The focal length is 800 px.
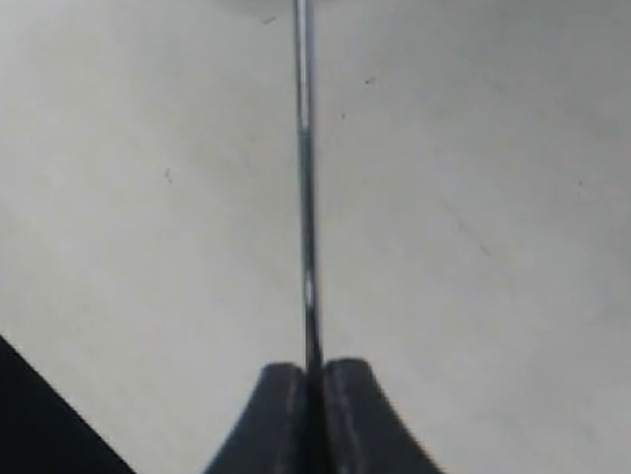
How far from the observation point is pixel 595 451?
24.8cm

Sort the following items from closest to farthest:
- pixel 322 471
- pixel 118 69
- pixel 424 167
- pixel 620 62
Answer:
pixel 322 471
pixel 620 62
pixel 424 167
pixel 118 69

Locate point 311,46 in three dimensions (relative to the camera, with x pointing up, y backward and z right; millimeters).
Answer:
(62, -259, -1)

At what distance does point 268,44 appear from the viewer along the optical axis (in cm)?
26.4

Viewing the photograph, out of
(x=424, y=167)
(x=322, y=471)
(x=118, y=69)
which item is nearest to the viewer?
(x=322, y=471)

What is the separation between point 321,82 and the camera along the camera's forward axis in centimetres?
26.0

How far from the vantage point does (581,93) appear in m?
0.235

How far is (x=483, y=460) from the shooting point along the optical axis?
0.260m

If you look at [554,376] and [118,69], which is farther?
[118,69]

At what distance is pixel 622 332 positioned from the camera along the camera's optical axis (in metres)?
0.241

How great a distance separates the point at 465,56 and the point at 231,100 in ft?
0.261

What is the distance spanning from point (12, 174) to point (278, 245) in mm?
111

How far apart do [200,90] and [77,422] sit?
0.156 metres

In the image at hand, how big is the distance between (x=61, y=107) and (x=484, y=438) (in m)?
0.188

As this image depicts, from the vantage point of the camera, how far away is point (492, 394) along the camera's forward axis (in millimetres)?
256

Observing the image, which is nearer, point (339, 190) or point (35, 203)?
point (339, 190)

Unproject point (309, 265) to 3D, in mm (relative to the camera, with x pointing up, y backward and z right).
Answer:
(-10, -269, -2)

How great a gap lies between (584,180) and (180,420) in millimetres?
163

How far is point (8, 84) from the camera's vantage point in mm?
300

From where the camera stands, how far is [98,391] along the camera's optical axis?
306 mm

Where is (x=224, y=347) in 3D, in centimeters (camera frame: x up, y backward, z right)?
(-3.9, -28.6, -3.2)

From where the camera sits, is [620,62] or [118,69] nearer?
[620,62]

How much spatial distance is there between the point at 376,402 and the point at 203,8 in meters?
0.200
